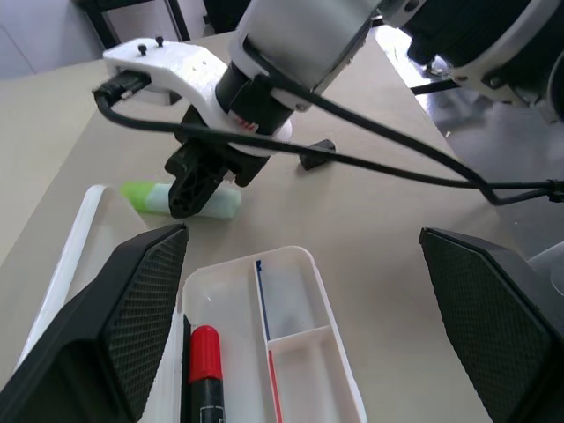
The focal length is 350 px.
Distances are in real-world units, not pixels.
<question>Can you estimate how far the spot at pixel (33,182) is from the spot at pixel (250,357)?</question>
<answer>328 millimeters</answer>
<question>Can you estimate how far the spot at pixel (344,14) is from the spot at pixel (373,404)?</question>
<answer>185 millimeters</answer>
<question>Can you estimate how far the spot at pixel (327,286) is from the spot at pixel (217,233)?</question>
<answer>100 millimeters</answer>
